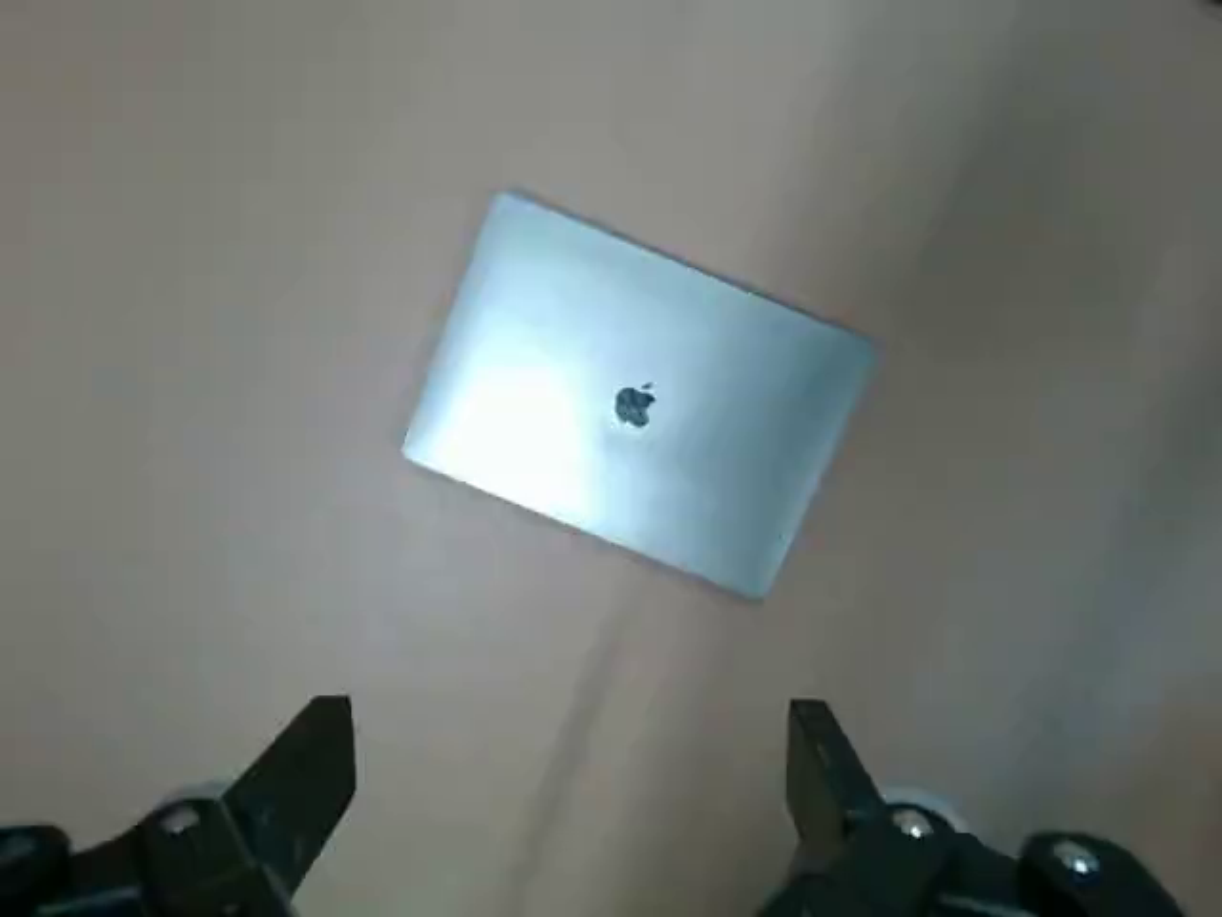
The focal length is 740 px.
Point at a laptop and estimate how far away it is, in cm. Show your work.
Position in the image: (631, 396)
Opposite edges: (449, 321), (822, 475)
Size in the image = sqrt((822 - 449)**2 + (475 - 321)**2) = 404 px
Physical size ~ 30.5 cm
Distance from the camera = focal length * physical size / size in the image = 740 * 30.5 / 404 = 55.9 cm
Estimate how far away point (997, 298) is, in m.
0.541
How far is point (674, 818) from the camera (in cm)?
61.2
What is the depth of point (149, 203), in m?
0.550
